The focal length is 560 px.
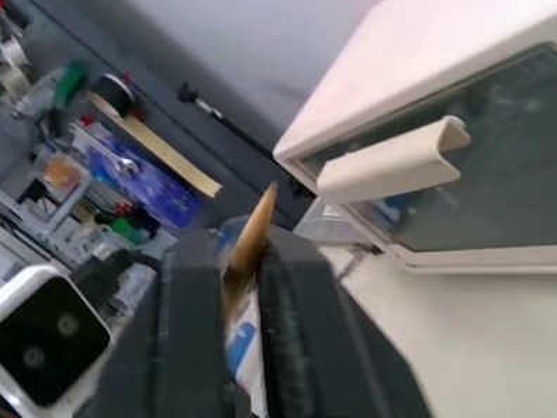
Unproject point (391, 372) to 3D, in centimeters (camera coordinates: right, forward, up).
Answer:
(1.3, 6.8, -1.9)

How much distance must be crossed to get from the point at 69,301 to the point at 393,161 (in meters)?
0.196

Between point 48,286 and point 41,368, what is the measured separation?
33 mm

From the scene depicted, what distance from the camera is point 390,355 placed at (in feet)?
0.228

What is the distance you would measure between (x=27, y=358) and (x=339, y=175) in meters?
0.238

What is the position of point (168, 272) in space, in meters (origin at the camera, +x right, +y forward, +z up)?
(-0.016, 0.078, -0.009)

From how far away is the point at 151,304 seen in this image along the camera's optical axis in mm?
72

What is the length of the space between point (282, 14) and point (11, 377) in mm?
779

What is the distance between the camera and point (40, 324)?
0.213m

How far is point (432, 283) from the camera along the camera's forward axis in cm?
55.6

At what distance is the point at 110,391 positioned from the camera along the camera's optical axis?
0.062 metres

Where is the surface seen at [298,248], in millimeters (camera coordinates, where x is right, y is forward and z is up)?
(3, 88, -6)

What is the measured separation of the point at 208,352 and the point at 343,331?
1.7 centimetres

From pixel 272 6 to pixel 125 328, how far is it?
87.7 cm

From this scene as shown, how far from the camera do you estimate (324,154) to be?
1.535ft

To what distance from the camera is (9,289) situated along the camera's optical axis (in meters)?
0.216

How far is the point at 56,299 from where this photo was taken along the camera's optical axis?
0.219 metres

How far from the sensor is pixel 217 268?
7.9 cm
